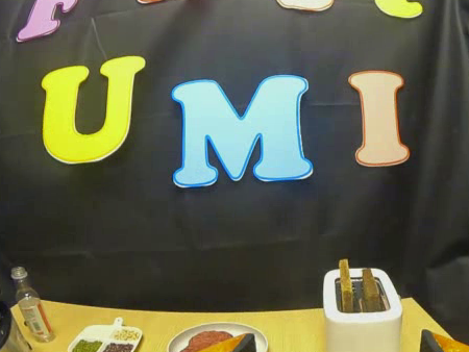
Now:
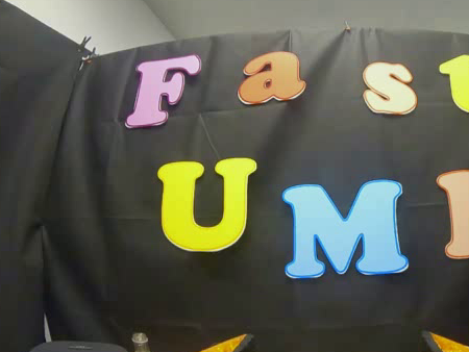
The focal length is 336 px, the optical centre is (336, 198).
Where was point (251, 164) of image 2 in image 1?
[140, 61]
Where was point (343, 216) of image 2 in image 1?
[239, 114]
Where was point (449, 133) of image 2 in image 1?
[367, 34]
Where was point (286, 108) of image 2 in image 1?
[185, 5]
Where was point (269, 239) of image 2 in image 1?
[156, 143]
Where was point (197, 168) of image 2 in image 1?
[82, 71]
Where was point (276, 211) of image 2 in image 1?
[165, 112]
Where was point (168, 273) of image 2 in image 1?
[51, 194]
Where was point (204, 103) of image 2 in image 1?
[99, 7]
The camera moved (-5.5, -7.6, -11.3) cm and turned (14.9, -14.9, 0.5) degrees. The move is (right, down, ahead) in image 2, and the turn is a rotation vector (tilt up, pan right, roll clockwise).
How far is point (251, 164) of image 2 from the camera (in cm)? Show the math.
In image 1: (140, 61)
Lens distortion: too large to triangulate
Depth by eye ~ 102.3 cm
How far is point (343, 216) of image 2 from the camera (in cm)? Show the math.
In image 1: (239, 114)
Lens distortion: too large to triangulate
Depth by eye ~ 101.7 cm
